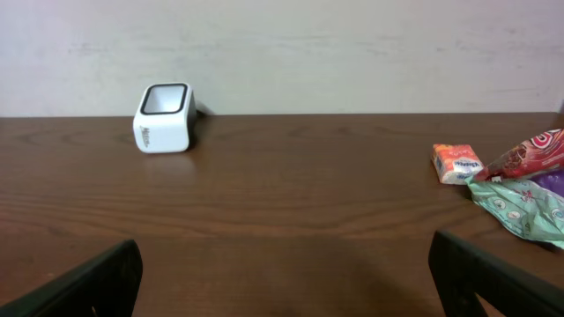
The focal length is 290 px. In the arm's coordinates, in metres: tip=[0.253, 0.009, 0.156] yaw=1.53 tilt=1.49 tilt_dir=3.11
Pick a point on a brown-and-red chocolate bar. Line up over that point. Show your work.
Brown-and-red chocolate bar: at (538, 155)
Going straight down, the gripper lands: below the image
Error right in the image ~ 0.284 m
Error up in the image ~ 0.215 m
Image right, in the arm's axes = (cos(yaw), sin(yaw)) = (cos(1.53), sin(1.53)) = (0.041, 0.999)
Image up, in the arm's axes = (-sin(yaw), cos(yaw)) = (-0.999, 0.041)
Move = error right * image right + error up * image up = 0.284 * (0.041, 0.999) + 0.215 * (-0.999, 0.041) = (-0.203, 0.293) m
New position = tip + move = (0.253, 0.009) + (-0.203, 0.293) = (0.050, 0.302) m
Length of the move = sqrt((-0.203)**2 + 0.293**2) = 0.356 m
Lined up already (within 0.02 m)? 0.356 >= 0.02, so no
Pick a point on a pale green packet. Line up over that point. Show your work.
Pale green packet: at (525, 206)
Going straight down, the gripper lands: below the image
Error right in the image ~ 0.265 m
Error up in the image ~ 0.182 m
Image right, in the arm's axes = (cos(yaw), sin(yaw)) = (cos(1.53), sin(1.53)) = (0.041, 0.999)
Image up, in the arm's axes = (-sin(yaw), cos(yaw)) = (-0.999, 0.041)
Move = error right * image right + error up * image up = 0.265 * (0.041, 0.999) + 0.182 * (-0.999, 0.041) = (-0.171, 0.272) m
New position = tip + move = (0.253, 0.009) + (-0.171, 0.272) = (0.082, 0.281) m
Length of the move = sqrt((-0.171)**2 + 0.272**2) = 0.321 m
Lined up already (within 0.02 m)? 0.321 >= 0.02, so no
